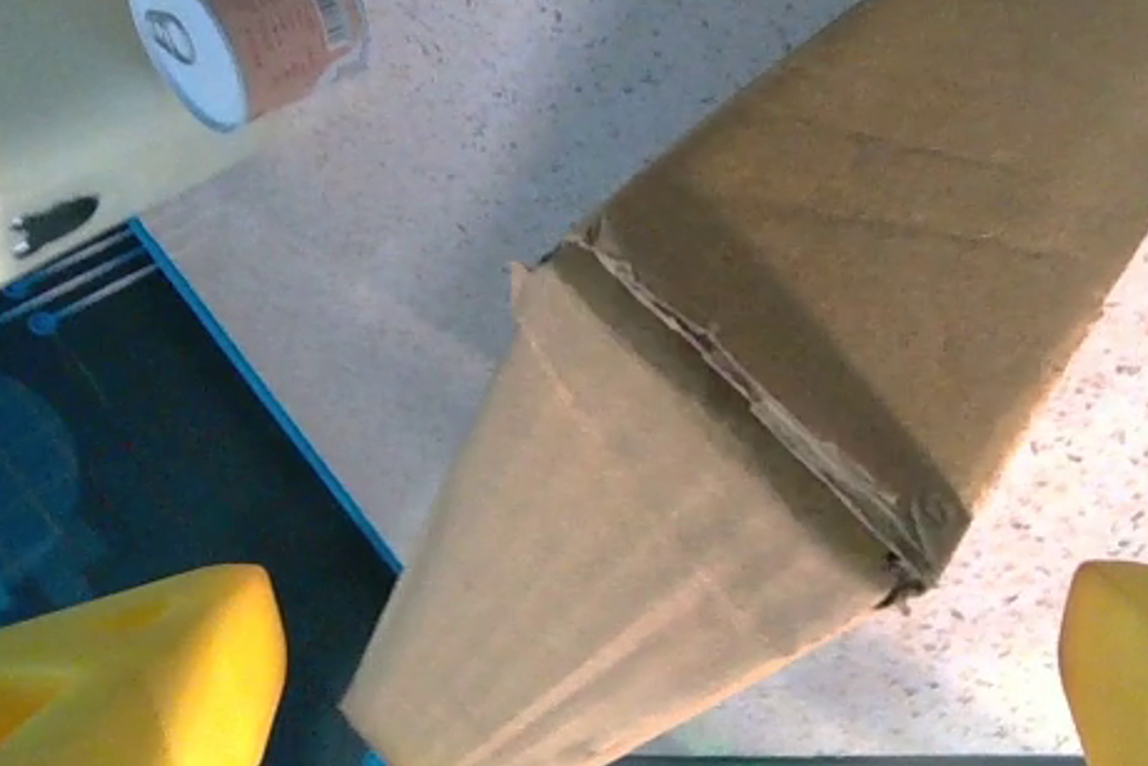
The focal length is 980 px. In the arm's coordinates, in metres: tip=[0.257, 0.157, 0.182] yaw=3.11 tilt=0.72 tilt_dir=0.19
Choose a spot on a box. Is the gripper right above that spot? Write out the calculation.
Box: at (852, 318)
Where the gripper would land: (909, 367)
Offset right in the image ~ -0.008 m
Offset up in the image ~ 0.003 m
Image right, in the arm's axes = (cos(yaw), sin(yaw)) = (cos(3.11), sin(3.11)) = (-1.000, 0.032)
Image up, in the arm's axes = (-sin(yaw), cos(yaw)) = (-0.032, -1.000)
Move = offset right * image right + offset up * image up = -0.008 * (-1.000, 0.032) + 0.003 * (-0.032, -1.000) = (0.008, -0.003) m
New position = tip + move = (0.257, 0.157) + (0.008, -0.003) = (0.265, 0.154) m
Distance to move = sqrt(0.008**2 + (-0.003)**2) = 0.009 m
Lined up (within 0.02 m)? 0.009 < 0.02, so yes
